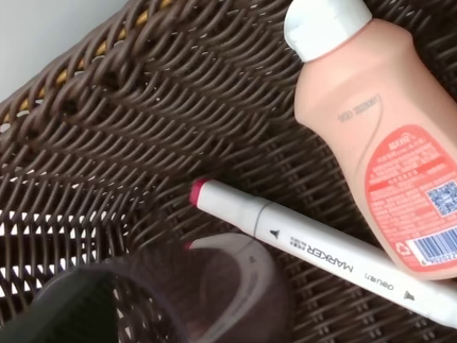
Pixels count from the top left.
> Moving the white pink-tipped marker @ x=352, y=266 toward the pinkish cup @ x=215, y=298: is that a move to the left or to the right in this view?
left
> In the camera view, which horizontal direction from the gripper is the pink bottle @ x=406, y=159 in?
right
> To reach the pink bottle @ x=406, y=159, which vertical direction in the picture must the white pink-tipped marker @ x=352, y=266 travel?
up
